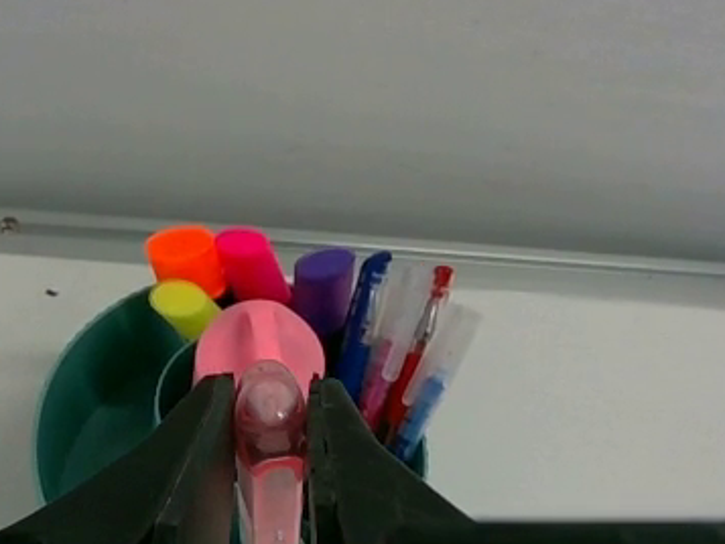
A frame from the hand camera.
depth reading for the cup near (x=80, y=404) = 13 inches
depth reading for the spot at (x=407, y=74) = 18 inches
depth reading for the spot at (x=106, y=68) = 17 inches
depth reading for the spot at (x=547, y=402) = 18 inches
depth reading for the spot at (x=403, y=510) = 3 inches
